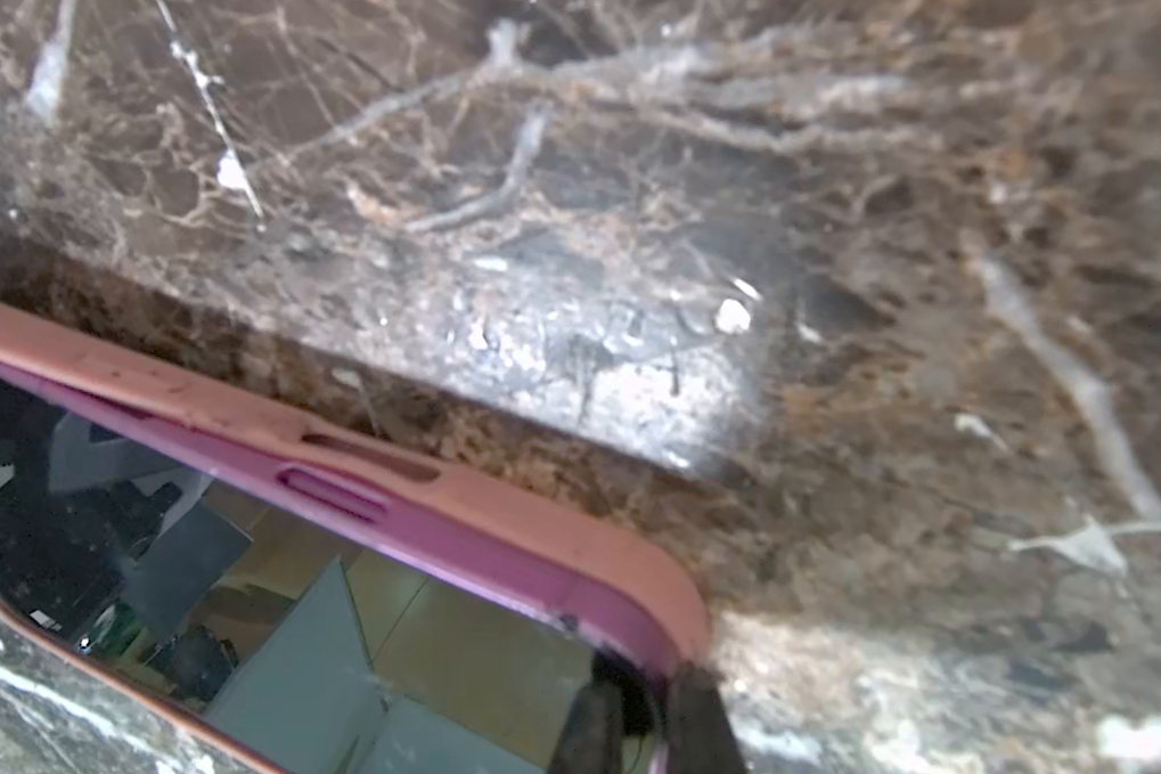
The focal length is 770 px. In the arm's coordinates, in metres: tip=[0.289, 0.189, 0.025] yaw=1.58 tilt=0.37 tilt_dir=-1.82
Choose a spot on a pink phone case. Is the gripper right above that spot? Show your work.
Pink phone case: at (383, 470)
Going straight down, the gripper lands at: (676, 624)
Error right in the image ~ -0.042 m
Error up in the image ~ 0.018 m
Image right, in the arm's axes = (cos(yaw), sin(yaw)) = (cos(1.58), sin(1.58)) = (-0.009, 1.000)
Image up, in the arm's axes = (-sin(yaw), cos(yaw)) = (-1.000, -0.009)
Move = error right * image right + error up * image up = -0.042 * (-0.009, 1.000) + 0.018 * (-1.000, -0.009) = (-0.018, -0.042) m
Target = tip + move = (0.289, 0.189) + (-0.018, -0.042) = (0.271, 0.147) m
Length of the move = sqrt((-0.018)**2 + (-0.042)**2) = 0.046 m
Lined up (within 0.02 m)? 0.046 >= 0.02, so no
